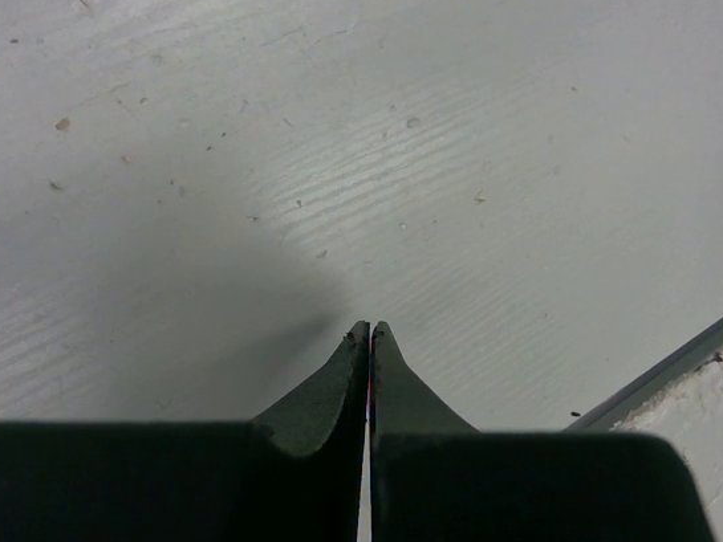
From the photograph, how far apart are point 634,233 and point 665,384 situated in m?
0.079

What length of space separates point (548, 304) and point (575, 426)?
0.206ft

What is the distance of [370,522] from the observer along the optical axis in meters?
0.055

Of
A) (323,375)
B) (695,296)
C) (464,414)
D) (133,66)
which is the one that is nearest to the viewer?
(323,375)

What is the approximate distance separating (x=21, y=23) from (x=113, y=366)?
0.291ft

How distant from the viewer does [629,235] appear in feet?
0.651

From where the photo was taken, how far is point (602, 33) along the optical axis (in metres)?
0.171

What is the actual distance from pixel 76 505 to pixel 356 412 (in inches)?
2.35

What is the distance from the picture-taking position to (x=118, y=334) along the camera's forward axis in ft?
0.487

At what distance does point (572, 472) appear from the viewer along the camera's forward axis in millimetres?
33

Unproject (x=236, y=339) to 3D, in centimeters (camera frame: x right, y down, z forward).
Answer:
(-3.8, 2.1, 16.0)

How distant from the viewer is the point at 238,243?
0.152 m

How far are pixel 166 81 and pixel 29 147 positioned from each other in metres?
0.036

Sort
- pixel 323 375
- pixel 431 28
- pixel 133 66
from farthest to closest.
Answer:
pixel 431 28
pixel 133 66
pixel 323 375

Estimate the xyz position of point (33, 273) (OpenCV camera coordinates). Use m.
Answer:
(-0.084, 0.001, 0.138)

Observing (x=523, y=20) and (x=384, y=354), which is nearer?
(x=384, y=354)

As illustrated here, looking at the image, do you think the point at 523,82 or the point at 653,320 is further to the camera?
the point at 653,320

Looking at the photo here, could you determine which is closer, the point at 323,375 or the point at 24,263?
the point at 323,375

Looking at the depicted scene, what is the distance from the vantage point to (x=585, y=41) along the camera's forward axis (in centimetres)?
17.0

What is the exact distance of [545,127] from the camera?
0.570 ft

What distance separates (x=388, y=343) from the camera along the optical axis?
13.4 centimetres

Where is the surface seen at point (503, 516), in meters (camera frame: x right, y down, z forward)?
(0.009, 0.015, 0.031)

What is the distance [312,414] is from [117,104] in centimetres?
9.6
